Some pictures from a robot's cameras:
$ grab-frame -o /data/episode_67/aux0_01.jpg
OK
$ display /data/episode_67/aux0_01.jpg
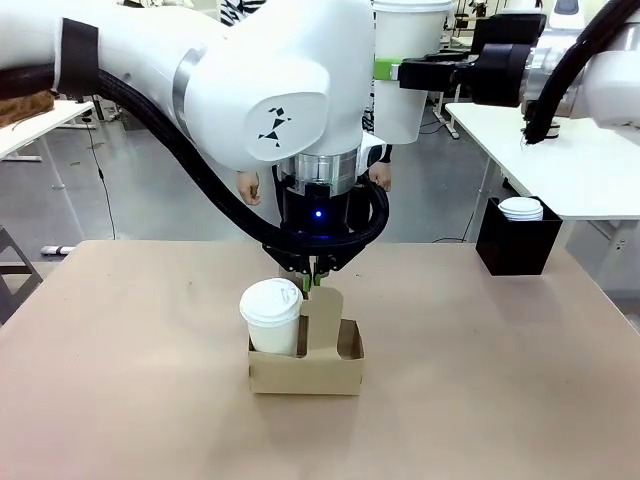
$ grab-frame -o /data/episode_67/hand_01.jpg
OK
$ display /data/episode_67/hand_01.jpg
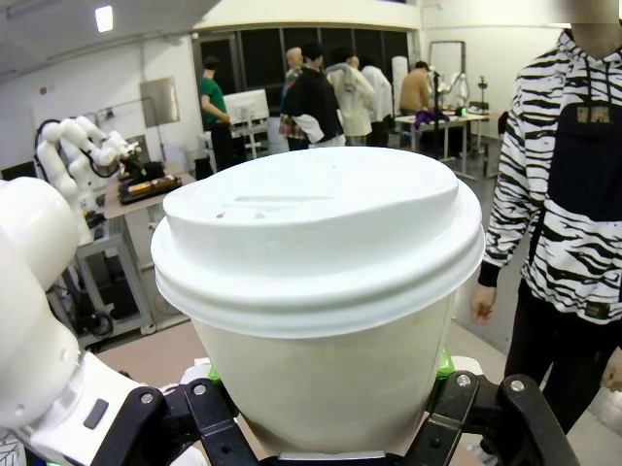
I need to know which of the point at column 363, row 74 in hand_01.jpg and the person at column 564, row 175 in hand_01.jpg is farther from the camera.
The point at column 363, row 74 in hand_01.jpg.

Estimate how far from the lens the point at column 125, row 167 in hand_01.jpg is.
Approx. 1.96 meters.

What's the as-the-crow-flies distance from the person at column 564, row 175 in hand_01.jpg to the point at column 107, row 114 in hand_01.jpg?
Approx. 6.35 meters.

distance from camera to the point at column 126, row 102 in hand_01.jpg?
Approx. 5.22 meters.

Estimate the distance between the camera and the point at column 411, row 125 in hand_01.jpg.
Approx. 3.92 meters.

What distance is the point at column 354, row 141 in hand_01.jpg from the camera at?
Approx. 3.44 meters.

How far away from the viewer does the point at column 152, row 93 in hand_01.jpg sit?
Approx. 5.41 meters.

